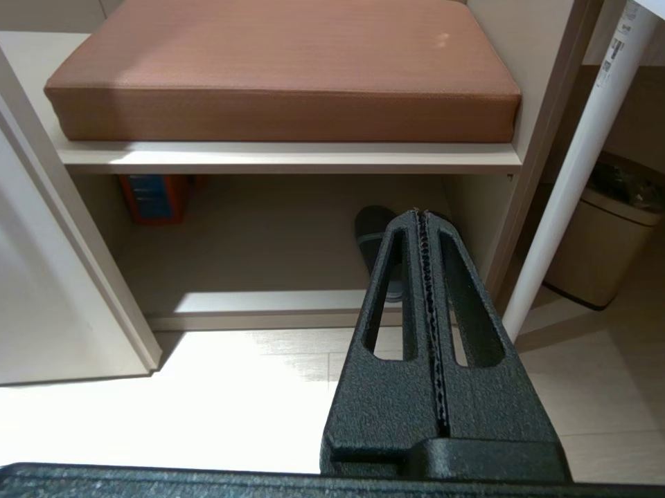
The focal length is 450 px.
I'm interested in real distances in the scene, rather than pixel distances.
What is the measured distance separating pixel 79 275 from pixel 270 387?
15.13 inches

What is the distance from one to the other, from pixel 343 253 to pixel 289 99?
1.446 ft

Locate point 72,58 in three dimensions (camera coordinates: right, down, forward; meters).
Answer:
(-0.385, -0.284, 0.700)

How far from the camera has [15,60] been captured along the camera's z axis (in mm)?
909

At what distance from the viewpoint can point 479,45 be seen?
74.3cm

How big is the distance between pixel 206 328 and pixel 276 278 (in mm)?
177

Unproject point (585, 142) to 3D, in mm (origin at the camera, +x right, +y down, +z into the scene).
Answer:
(322, -136, 539)

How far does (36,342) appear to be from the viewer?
803 millimetres

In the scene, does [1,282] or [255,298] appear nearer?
[1,282]

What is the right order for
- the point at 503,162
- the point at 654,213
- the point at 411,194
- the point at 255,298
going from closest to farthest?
the point at 503,162, the point at 654,213, the point at 255,298, the point at 411,194

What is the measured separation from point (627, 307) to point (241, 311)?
860 mm

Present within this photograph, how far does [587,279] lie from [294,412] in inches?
26.55

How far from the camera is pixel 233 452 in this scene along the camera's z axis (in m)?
0.791

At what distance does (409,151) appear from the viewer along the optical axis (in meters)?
0.685

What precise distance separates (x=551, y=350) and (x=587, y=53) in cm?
60.1

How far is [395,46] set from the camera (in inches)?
28.82

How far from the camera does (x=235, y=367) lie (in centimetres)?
90.4

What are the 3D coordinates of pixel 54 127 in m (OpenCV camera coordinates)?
(-0.426, -0.187, 0.727)

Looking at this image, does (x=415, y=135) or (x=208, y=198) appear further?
(x=208, y=198)

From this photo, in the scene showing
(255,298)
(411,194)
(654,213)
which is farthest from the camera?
(411,194)

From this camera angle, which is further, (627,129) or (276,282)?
(627,129)

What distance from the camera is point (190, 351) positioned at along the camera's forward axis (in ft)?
3.069

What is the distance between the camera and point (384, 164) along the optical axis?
2.179 feet
